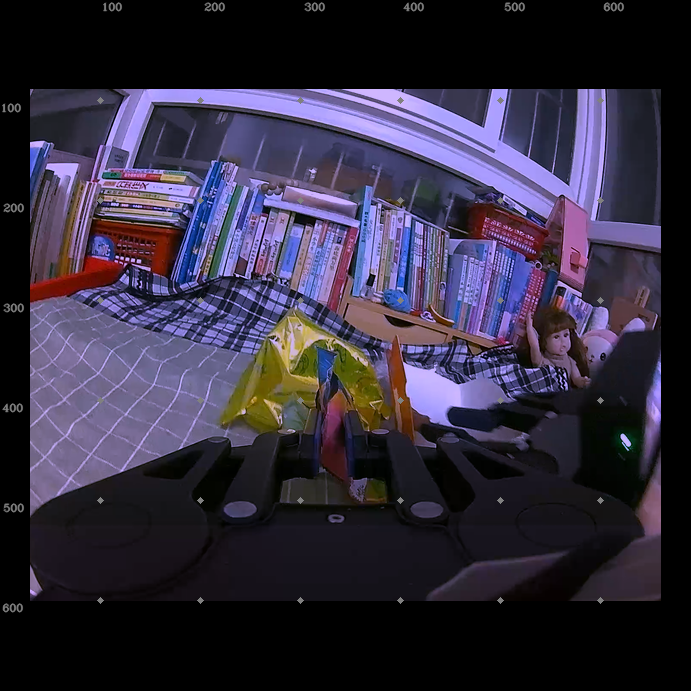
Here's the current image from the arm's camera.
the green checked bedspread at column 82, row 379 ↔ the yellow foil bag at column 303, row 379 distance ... 22.4 centimetres
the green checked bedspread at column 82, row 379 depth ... 23.1 centimetres
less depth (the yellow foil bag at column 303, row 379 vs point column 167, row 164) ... the yellow foil bag at column 303, row 379
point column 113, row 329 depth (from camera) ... 33.6 centimetres
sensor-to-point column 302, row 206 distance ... 60.6 centimetres
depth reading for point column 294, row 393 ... 27.3 centimetres
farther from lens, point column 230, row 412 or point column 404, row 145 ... point column 404, row 145
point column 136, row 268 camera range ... 49.4 centimetres
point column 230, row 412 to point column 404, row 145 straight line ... 79.3 centimetres
